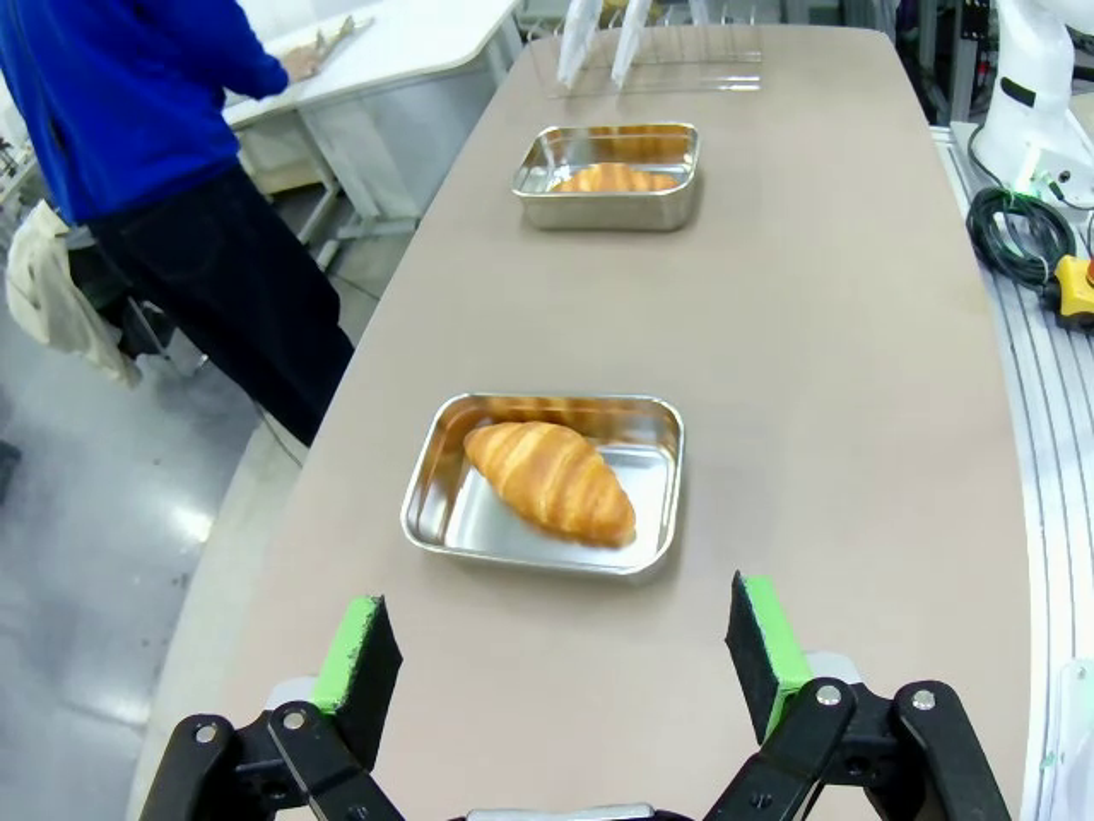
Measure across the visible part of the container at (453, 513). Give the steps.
True span ≈ 12.1 cm
Edges: (533, 566), (552, 398)
Apparent span = √((552 - 533)² + (566 - 398)²) = 169 px
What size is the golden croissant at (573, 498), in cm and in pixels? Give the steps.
True span ≈ 12.5 cm
Edges: (499, 424), (620, 545)
Apparent span = √((620 - 499)² + (545 - 424)²) = 171 px
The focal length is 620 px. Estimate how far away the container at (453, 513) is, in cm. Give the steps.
Depth = focal length · true span / apparent span = 620 · 12.1 / 169 = 44.4 cm
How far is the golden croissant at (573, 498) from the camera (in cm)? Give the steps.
Depth = focal length · true span / apparent span = 620 · 12.5 / 171 = 45.3 cm
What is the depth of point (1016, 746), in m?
0.27
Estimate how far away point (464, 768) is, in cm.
36.1
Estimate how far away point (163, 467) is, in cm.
187.6
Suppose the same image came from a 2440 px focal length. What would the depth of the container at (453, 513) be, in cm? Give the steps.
Depth = focal length · true span / apparent span = 2440 · 12.1 / 169 = 174.7 cm
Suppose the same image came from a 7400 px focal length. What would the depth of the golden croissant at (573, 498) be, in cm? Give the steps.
Depth = focal length · true span / apparent span = 7400 · 12.5 / 171 = 540.9 cm
